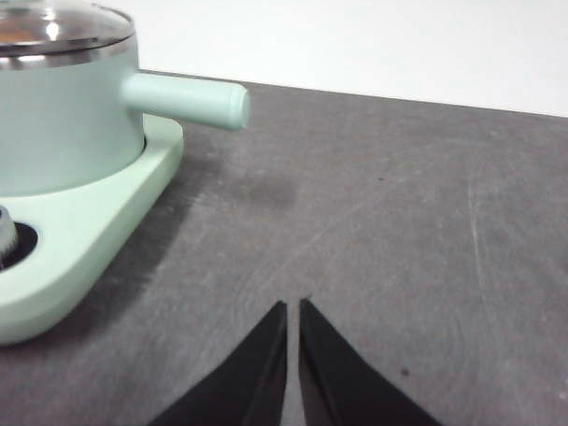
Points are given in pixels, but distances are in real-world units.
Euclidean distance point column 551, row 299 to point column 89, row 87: 35cm
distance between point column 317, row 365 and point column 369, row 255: 26cm
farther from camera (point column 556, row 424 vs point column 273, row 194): Point column 273, row 194
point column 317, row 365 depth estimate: 9cm
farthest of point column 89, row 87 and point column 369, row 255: Point column 369, row 255
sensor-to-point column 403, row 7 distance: 63cm
